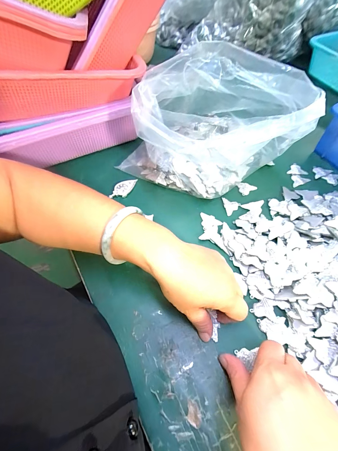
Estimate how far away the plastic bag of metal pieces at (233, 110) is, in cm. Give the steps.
Opposite edges: (130, 113), (325, 113)
Physical span ≈ 29.3 cm
Apparent span = 325 − 130 = 195 px
Focal length ≈ 220 px
Depth = focal length × physical span / apparent span = 220 × 29.3 / 195 = 33.1 cm
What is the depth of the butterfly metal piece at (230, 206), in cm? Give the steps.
Opposite edges: (228, 199), (228, 216)
Physical span ≈ 2.7 cm
Apparent span = 216 − 199 = 17 px
Depth = focal length × physical span / apparent span = 220 × 2.7 / 17 = 34.9 cm
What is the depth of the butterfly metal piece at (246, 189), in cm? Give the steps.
Opposite edges: (237, 187), (257, 187)
Physical span ≈ 3.3 cm
Apparent span = 257 − 237 = 20 px
Depth = focal length × physical span / apparent span = 220 × 3.3 / 20 = 36.3 cm
